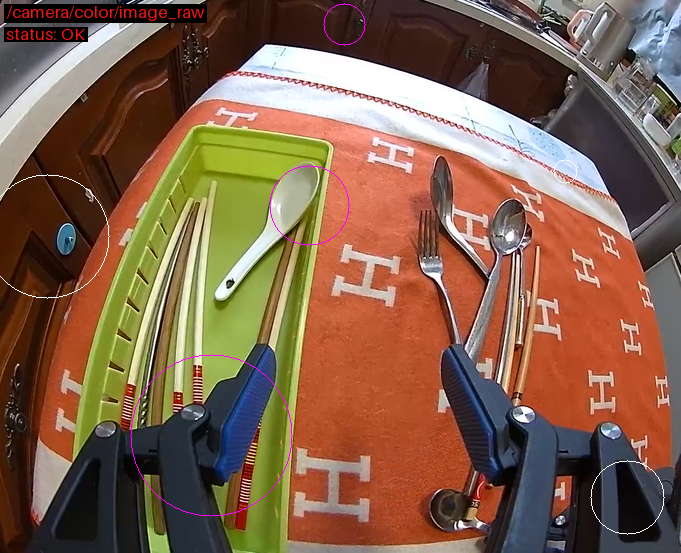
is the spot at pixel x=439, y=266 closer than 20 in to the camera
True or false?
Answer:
True.
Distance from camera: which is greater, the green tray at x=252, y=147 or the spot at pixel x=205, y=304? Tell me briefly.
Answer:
The green tray at x=252, y=147.
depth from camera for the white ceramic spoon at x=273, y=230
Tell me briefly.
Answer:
About 9.0 in.
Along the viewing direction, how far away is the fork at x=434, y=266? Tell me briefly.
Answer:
Close to 10.0 in.
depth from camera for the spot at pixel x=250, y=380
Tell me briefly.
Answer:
3.7 in from the camera.
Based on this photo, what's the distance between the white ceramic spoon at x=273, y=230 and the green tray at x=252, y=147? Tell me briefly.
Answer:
3.0 in or so.
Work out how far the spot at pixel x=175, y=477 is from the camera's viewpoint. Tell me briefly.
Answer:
2.1 in from the camera.
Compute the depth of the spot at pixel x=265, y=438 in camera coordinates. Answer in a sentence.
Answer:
It's about 6.7 in away.
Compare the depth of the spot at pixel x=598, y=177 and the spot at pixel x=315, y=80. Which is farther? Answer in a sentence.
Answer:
The farther one is the spot at pixel x=598, y=177.
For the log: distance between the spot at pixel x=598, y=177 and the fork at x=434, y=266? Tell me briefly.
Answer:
Roughly 19.7 in.
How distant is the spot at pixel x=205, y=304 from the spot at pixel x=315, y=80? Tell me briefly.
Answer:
Best guess: 13.1 in.
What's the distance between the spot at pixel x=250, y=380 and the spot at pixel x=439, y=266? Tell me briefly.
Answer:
Just about 7.8 in.
